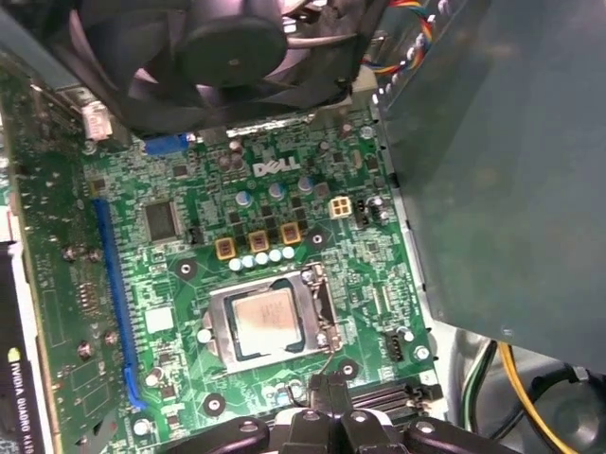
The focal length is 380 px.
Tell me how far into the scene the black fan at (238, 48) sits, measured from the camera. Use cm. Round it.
Approximately 11 centimeters.

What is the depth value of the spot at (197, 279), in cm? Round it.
21 centimeters.

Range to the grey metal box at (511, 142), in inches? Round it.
5 inches.

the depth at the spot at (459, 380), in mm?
Somewhere near 223 millimeters.

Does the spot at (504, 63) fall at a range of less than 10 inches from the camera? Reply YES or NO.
YES

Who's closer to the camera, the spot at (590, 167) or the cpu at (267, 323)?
The nearer one is the spot at (590, 167).

